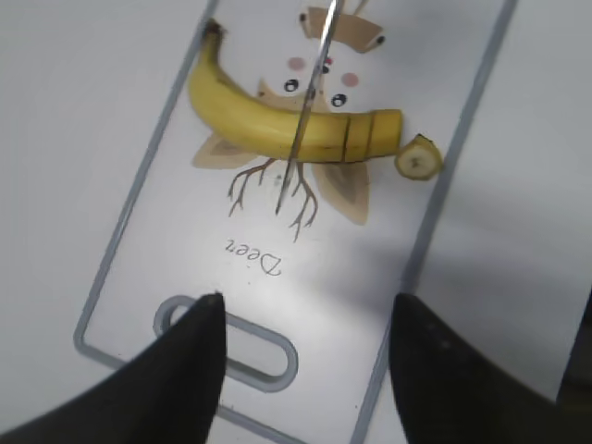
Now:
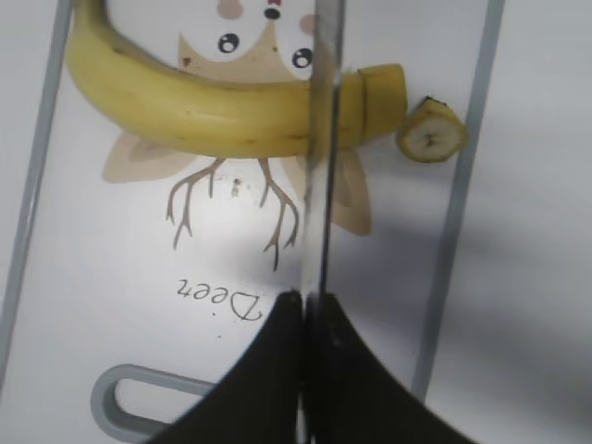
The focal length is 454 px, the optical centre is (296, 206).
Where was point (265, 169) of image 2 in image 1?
[300, 171]
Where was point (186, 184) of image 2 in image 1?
[245, 175]
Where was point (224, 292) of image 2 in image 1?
[257, 253]
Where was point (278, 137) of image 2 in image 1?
[310, 146]
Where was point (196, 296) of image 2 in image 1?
[238, 253]
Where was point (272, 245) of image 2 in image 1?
[296, 223]
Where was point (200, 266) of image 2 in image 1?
[244, 231]
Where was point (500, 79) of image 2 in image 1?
[477, 132]
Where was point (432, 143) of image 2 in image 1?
[416, 165]
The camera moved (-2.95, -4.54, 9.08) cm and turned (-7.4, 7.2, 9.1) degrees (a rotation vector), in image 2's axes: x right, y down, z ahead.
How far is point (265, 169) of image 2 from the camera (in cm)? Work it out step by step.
Match in image 1: (300, 171)
Lens distortion: small
Corrected for the turn = (300, 171) rotated by (7.4, -7.2, -9.1) degrees = (232, 115)
Shift in y = 115 - 169 = -54 px
Pixels from centre = 115 - 206 = -91 px
Depth = (focal length × move down - pixels from centre × move ahead) / shift = (454 × (-4.54) - (-91) × 9.08) / (-54) = (-2061.16 - (-826.28)) / (-54) = -1234.88 / (-54) = 22.9 cm
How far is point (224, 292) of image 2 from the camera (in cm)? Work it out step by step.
Match in image 1: (257, 253)
Lens distortion: small
Corrected for the turn = (257, 253) rotated by (7.4, -7.2, -9.1) degrees = (203, 205)
Shift in y = 205 - 292 = -87 px
Pixels from centre = 205 - 206 = -1 px
Depth = (focal length × move down - pixels from centre × move ahead) / shift = (454 × (-4.54) - (-1) × 9.08) / (-87) = (-2061.16 - (-9.08)) / (-87) = -2052.08 / (-87) = 23.6 cm
